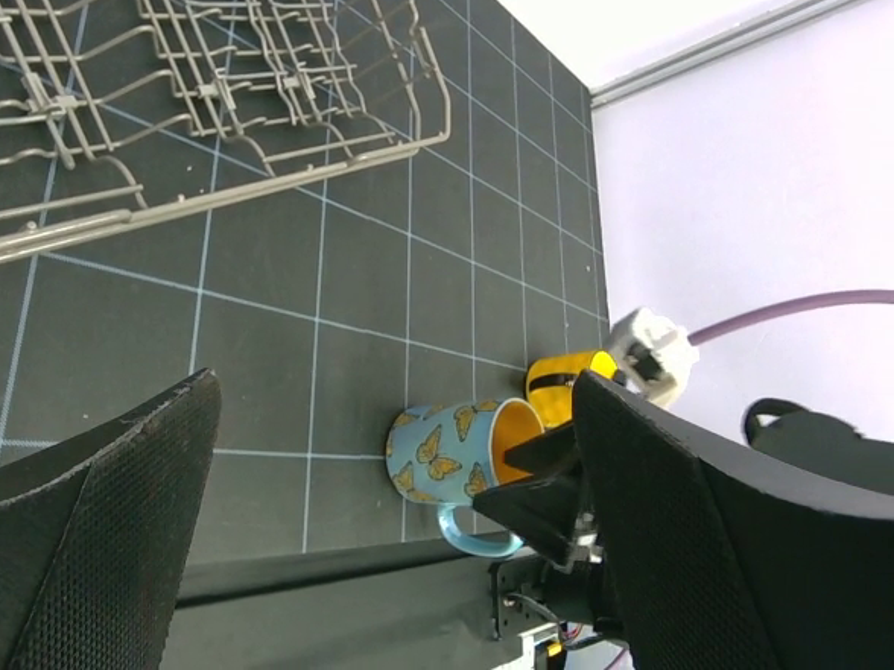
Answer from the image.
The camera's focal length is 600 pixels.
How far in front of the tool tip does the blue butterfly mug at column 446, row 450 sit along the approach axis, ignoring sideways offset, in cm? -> roughly 13.4 cm
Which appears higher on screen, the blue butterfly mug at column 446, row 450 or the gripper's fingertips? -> the gripper's fingertips
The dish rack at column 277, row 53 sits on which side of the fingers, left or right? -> left
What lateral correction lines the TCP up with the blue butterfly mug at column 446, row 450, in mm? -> right 34 mm
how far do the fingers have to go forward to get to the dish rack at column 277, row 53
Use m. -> roughly 0.396 m
